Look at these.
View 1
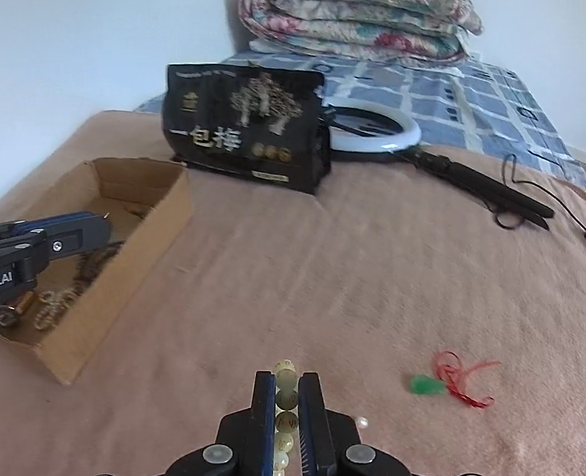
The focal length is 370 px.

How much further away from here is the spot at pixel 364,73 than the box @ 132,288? Roughly 616 mm farther from the camera.
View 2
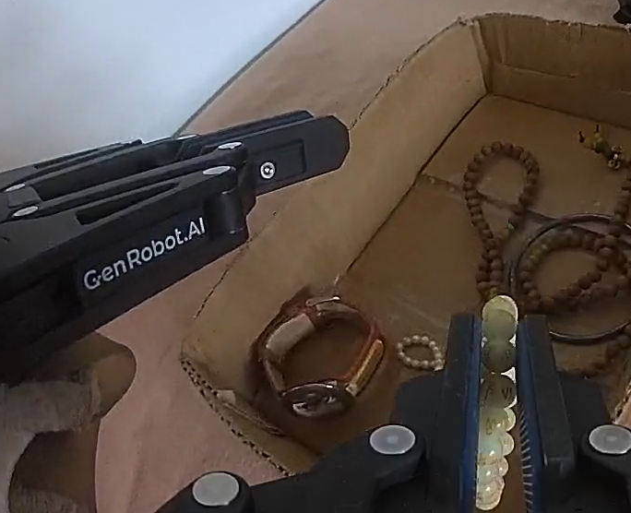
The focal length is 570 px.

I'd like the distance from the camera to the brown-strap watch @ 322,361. Maybe 282 mm.
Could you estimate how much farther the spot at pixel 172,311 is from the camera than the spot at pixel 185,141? Around 166 mm, I think.
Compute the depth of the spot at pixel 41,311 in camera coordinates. The depth is 97 mm.
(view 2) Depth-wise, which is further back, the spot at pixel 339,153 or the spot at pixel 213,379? I think the spot at pixel 213,379.
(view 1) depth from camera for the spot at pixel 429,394 259 mm.
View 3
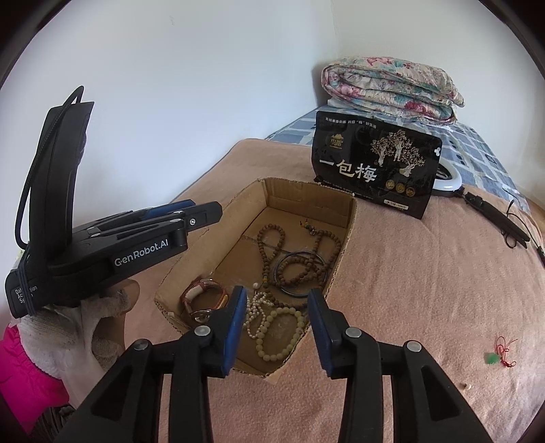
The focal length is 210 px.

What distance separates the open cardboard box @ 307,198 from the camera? Around 329 mm.
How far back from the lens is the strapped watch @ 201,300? I'd estimate 264 mm.
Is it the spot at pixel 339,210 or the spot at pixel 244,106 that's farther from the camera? My answer is the spot at pixel 244,106.
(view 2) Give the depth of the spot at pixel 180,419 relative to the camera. That's 309 mm.
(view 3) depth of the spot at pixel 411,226 It's 306 mm away.
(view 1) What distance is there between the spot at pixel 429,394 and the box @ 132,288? Just about 285 mm.
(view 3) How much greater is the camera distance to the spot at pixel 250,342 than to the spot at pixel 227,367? The spot at pixel 250,342 is 154 mm farther back.
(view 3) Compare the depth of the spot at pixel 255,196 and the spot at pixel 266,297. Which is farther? The spot at pixel 255,196 is more distant.
